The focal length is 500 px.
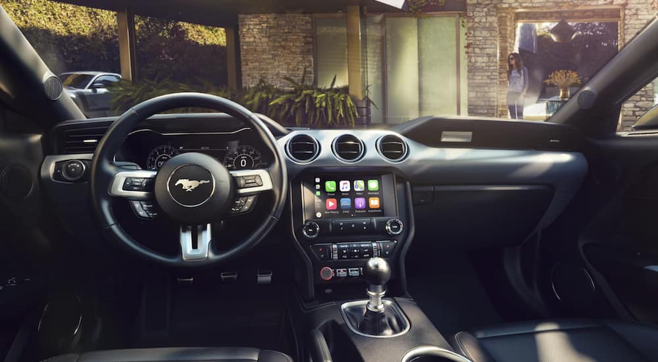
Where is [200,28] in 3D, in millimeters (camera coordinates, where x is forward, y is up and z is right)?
(10984, 3365, -2842)

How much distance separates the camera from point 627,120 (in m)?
2.17

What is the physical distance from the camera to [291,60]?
10078 millimetres

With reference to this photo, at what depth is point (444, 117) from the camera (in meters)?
2.02

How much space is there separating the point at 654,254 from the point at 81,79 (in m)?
4.57

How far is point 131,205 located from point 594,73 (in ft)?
5.93

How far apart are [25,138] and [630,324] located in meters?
2.25

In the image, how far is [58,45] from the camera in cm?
833

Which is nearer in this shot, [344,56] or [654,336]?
[654,336]

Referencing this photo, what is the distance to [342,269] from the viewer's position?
1.83 m

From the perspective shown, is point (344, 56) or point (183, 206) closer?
point (183, 206)

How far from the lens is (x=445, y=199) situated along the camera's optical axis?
2133 mm

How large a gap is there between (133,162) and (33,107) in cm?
39

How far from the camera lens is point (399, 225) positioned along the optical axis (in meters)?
1.87

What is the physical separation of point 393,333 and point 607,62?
1.30 meters

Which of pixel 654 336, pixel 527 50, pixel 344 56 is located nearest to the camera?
pixel 654 336

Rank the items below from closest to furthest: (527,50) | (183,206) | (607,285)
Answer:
(183,206) → (607,285) → (527,50)

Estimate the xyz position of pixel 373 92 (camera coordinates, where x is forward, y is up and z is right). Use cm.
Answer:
(1002, 178, 89)

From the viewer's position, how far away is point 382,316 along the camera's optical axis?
1.58m

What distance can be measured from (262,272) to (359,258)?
0.56 metres

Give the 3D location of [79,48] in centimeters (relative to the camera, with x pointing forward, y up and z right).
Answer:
(920, 245, -462)

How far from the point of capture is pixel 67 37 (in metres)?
9.14

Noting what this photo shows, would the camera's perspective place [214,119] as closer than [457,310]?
Yes
